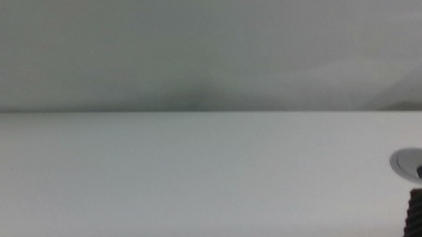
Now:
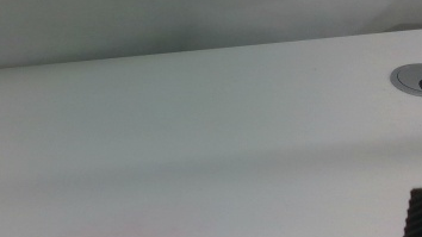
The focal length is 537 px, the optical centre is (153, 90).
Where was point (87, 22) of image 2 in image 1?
[107, 76]
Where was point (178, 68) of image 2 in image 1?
[189, 129]
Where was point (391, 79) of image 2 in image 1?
[391, 162]
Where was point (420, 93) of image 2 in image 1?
[416, 180]
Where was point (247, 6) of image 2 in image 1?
[259, 74]
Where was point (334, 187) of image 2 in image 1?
out of view
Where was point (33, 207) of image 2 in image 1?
out of view
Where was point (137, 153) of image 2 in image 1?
[147, 216]
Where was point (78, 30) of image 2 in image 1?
[97, 83]
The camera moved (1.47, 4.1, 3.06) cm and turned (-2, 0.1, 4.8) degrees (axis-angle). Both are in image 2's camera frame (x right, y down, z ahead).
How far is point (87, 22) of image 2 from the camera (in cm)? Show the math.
In image 1: (107, 76)
Lens distortion: small
Corrected for the turn = (107, 76) rotated by (2, -0.1, -4.8) degrees = (104, 61)
Disparity in y = 61 - 22 = 39 px
Pixels from centre = 61 - 90 = -29 px
Depth = (focal length * move down - pixels from centre * move ahead) / disparity = (537 * 4.1 - (-29) * 3.06) / 39 = (2201.7 - (-88.74)) / 39 = 2290.44 / 39 = 58.7 cm
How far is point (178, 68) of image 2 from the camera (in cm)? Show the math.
In image 1: (189, 129)
Lens distortion: small
Corrected for the turn = (189, 129) rotated by (2, -0.1, -4.8) degrees = (190, 107)
Disparity in y = 107 - 68 = 39 px
Pixels from centre = 107 - 90 = 17 px
Depth = (focal length * move down - pixels from centre * move ahead) / disparity = (537 * 4.1 - 17 * 3.06) / 39 = (2201.7 - 52.02) / 39 = 2149.68 / 39 = 55.1 cm
